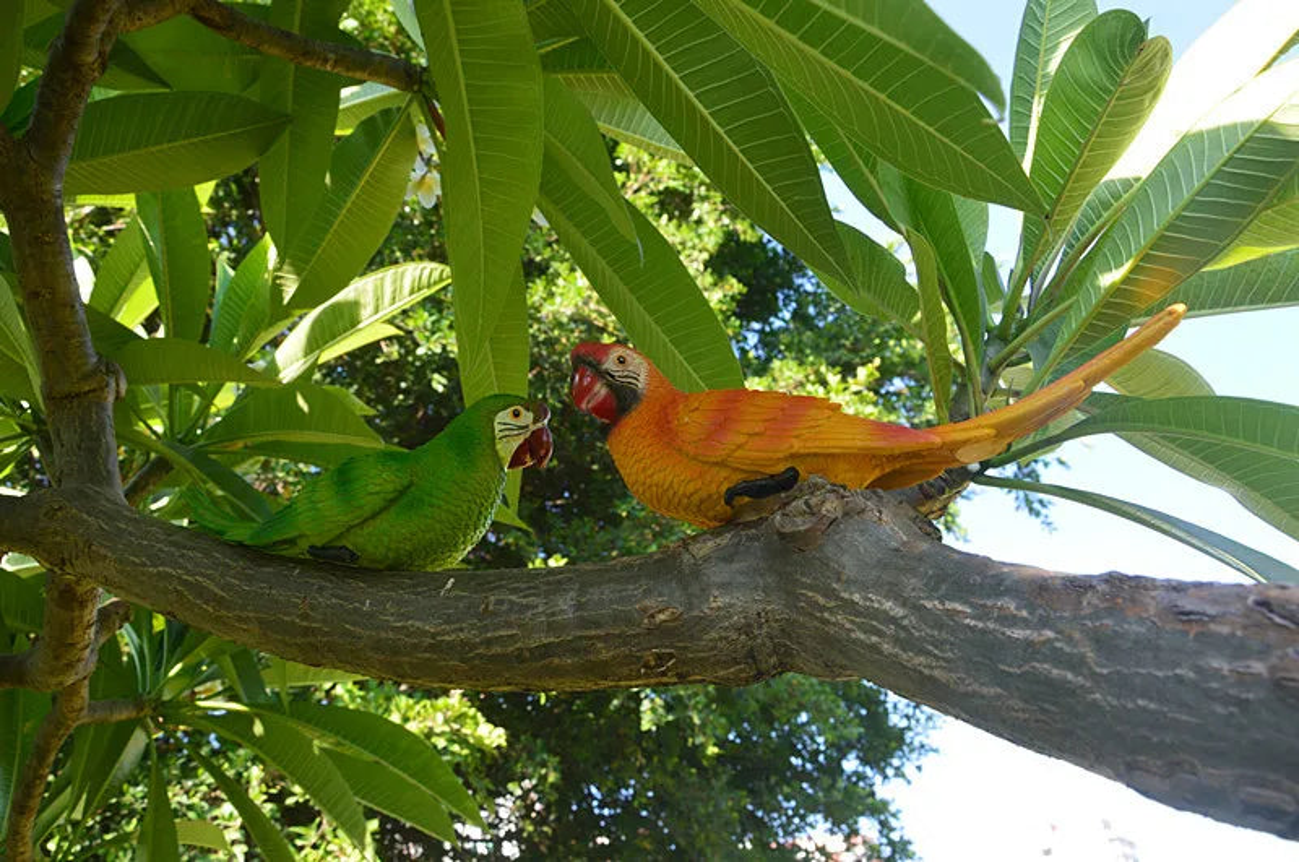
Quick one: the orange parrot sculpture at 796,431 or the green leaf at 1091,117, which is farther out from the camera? the green leaf
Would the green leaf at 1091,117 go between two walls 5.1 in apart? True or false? true
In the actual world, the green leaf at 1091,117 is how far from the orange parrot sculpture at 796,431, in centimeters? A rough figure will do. ~35 cm
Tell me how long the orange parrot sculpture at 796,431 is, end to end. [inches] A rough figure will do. ~14 in
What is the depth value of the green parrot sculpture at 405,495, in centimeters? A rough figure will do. ~110 cm
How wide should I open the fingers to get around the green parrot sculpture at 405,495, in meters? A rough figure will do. ~0.08 m
